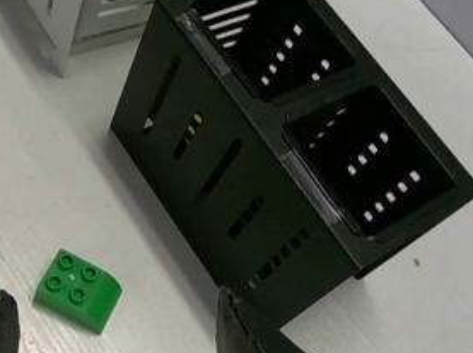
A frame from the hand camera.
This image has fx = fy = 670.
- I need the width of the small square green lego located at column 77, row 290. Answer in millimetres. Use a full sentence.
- Width-wise, the small square green lego located at column 77, row 290 comes in at 46 mm.
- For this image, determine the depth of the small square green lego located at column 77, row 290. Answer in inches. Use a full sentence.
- From the lens, the small square green lego located at column 77, row 290 is about 16.1 in away.
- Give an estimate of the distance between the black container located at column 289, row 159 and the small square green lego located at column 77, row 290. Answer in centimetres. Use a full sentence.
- The distance from the black container located at column 289, row 159 to the small square green lego located at column 77, row 290 is 14.9 cm.
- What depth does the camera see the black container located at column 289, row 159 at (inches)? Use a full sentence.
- In camera coordinates, the black container located at column 289, row 159 has a depth of 13.8 in.
